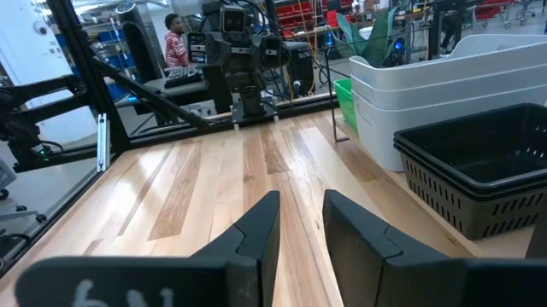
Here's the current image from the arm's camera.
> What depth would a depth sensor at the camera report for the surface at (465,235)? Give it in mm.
285 mm
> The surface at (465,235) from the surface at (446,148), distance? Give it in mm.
141 mm
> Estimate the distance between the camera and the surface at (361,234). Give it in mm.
69 mm
